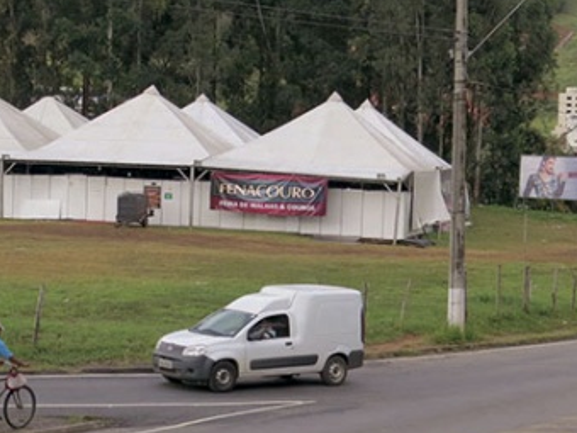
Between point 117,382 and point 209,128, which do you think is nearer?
point 117,382

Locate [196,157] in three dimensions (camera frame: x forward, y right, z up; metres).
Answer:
(59.10, -4.16, 2.68)

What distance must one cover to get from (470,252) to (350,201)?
5606 mm

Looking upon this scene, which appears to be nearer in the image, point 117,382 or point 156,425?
point 156,425

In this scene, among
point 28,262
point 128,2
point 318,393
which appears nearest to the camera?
point 318,393

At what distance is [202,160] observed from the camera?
59009mm

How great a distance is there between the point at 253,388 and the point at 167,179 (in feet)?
121

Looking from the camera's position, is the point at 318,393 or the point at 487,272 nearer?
the point at 318,393

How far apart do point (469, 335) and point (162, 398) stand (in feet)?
38.6

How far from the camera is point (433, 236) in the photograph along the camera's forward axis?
6287 cm

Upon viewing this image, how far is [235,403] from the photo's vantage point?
21617 mm

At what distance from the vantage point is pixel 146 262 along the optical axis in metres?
42.8

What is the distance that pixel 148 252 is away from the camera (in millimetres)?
46392

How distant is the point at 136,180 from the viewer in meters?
59.3

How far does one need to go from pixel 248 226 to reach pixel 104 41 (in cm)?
2392

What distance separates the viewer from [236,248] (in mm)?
49819

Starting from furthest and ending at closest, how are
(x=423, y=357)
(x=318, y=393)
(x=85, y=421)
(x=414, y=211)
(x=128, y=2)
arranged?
(x=128, y=2) → (x=414, y=211) → (x=423, y=357) → (x=318, y=393) → (x=85, y=421)

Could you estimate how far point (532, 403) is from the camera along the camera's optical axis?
2219 centimetres

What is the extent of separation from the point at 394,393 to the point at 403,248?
32.4 m

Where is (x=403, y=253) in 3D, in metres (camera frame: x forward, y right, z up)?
(53.06, 4.54, -1.48)

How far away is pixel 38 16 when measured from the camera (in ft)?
255

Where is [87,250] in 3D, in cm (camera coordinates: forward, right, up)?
(4590, -707, -121)

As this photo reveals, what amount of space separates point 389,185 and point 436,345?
27125mm
